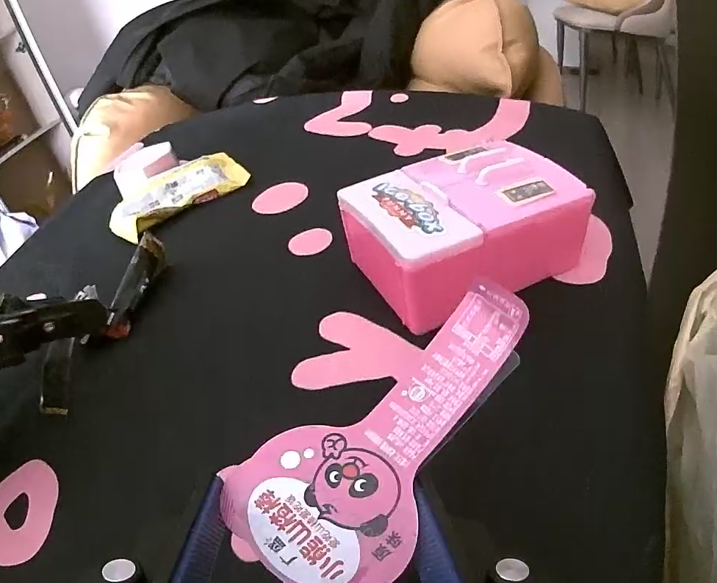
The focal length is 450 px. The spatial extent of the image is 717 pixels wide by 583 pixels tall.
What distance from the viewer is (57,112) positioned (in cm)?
147.0

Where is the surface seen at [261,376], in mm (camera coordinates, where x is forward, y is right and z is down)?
(199, -44, 38)

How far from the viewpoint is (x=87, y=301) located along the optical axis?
8.29 inches

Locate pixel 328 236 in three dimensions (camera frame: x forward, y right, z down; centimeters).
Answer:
(27.5, -1.8, -3.4)

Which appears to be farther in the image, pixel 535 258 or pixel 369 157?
pixel 369 157

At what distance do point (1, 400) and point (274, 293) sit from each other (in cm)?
19.0

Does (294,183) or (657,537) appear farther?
(294,183)

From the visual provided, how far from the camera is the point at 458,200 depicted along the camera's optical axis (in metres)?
0.198

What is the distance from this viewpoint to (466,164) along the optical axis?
0.221m

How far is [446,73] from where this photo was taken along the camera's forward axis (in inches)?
19.31

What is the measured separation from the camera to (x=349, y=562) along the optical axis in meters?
0.090

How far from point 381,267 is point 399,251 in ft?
0.087

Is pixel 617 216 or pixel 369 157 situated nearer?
pixel 617 216

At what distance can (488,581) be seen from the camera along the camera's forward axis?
0.219 ft

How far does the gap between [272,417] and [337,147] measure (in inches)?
10.61

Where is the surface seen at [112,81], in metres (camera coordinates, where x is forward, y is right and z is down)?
(0.637, -0.401, -0.380)

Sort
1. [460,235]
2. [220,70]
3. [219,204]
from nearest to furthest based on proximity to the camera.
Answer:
[460,235], [219,204], [220,70]

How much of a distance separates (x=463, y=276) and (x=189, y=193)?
23.9 centimetres

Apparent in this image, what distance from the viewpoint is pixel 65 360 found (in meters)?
0.226

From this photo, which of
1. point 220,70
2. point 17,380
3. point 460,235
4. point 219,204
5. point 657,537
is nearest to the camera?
point 657,537

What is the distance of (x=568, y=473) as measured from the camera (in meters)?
0.142

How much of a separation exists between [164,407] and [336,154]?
0.255 meters

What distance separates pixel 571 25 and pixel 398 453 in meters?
2.136
